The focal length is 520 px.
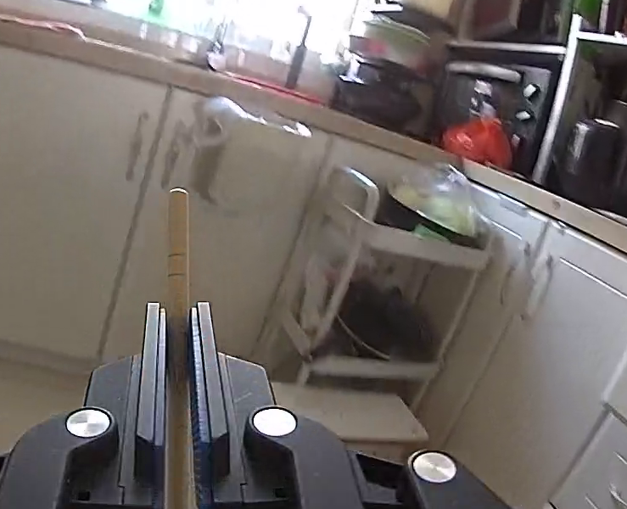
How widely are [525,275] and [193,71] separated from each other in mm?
813

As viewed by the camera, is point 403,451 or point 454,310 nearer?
point 403,451

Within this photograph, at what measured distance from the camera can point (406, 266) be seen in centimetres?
128.8

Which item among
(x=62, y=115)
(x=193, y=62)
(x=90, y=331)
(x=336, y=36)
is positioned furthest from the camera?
(x=336, y=36)

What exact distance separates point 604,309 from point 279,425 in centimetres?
96.3

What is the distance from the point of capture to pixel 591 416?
0.831 m

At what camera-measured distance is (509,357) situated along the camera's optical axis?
105.3cm

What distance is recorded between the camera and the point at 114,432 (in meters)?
0.073

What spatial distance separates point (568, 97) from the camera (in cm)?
121.5

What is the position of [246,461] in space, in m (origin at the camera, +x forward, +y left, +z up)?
(0.077, 0.009, -0.032)

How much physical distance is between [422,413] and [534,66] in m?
0.945

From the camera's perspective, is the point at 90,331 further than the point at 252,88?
Yes

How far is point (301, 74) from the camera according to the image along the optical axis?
159.7 cm

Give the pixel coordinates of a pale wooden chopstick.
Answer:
[177, 246]

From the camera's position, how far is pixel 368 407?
1.085 metres

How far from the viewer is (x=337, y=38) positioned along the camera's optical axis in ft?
5.372

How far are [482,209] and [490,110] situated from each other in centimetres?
27.4

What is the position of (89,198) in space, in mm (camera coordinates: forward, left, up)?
(1004, 460, 113)
